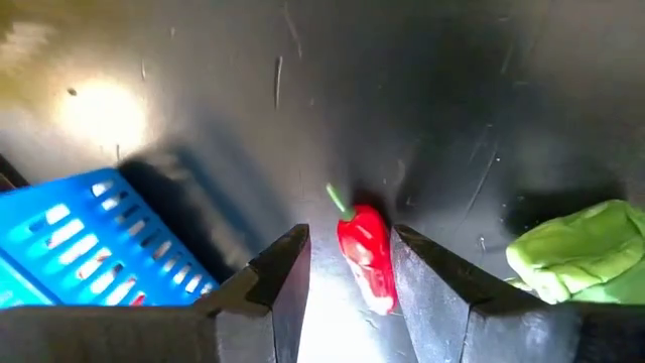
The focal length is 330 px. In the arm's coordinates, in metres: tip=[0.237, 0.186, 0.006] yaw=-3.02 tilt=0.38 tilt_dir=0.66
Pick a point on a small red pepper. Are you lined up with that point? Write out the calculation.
Small red pepper: at (368, 256)
Going straight down, the gripper lands at: (354, 241)
Gap right in the picture ≈ 0.006 m
Gap up in the picture ≈ -0.003 m
Picture right, in the arm's axes = (cos(yaw), sin(yaw)) = (cos(-3.02), sin(-3.02)) = (-0.993, -0.121)
Picture up, in the arm's axes = (-sin(yaw), cos(yaw)) = (0.121, -0.993)
Move = gap right * picture right + gap up * picture up = 0.006 * (-0.993, -0.121) + (-0.003) * (0.121, -0.993) = (-0.006, 0.002) m
New position = tip + move = (0.237, 0.186) + (-0.006, 0.002) = (0.231, 0.188) m
Length of the move = sqrt((-0.006)^2 + 0.002^2) = 0.006 m
Lined up (within 0.02 m)? 0.006 < 0.02, so yes
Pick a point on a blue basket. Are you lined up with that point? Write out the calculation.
Blue basket: at (86, 247)
Going straight down, the gripper lands at: (354, 241)
Gap right in the picture ≈ -0.097 m
Gap up in the picture ≈ -0.010 m
Picture right, in the arm's axes = (cos(yaw), sin(yaw)) = (cos(-3.02), sin(-3.02)) = (-0.993, -0.121)
Picture up, in the arm's axes = (-sin(yaw), cos(yaw)) = (0.121, -0.993)
Move = gap right * picture right + gap up * picture up = -0.097 * (-0.993, -0.121) + (-0.010) * (0.121, -0.993) = (0.095, 0.022) m
New position = tip + move = (0.237, 0.186) + (0.095, 0.022) = (0.332, 0.208) m
Length of the move = sqrt(0.095^2 + 0.022^2) = 0.098 m
Lined up (within 0.02 m)? 0.098 >= 0.02, so no
